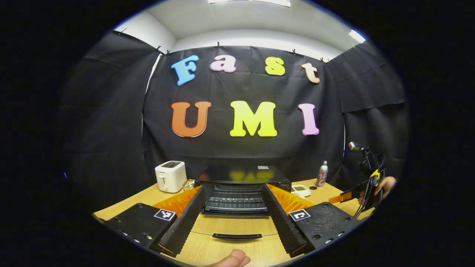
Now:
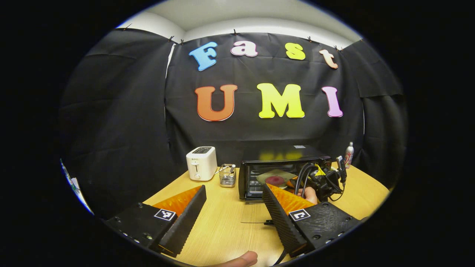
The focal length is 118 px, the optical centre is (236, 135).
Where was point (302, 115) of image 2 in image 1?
[274, 133]
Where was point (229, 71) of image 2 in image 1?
[206, 86]
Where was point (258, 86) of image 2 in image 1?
[232, 103]
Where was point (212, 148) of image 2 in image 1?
[181, 163]
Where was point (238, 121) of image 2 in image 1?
[210, 138]
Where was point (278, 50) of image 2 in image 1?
[258, 66]
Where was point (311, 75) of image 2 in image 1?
[288, 92]
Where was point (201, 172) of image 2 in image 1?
[168, 184]
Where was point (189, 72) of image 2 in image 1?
[168, 85]
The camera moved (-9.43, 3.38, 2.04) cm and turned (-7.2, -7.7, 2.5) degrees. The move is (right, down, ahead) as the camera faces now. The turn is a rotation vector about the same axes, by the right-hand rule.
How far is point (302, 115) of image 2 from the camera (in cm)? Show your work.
In image 1: (274, 133)
Lens distortion: too large to triangulate
Depth by eye ≈ 74.7 cm
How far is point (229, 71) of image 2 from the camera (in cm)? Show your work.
In image 1: (206, 86)
Lens distortion: too large to triangulate
Depth by eye ≈ 75.5 cm
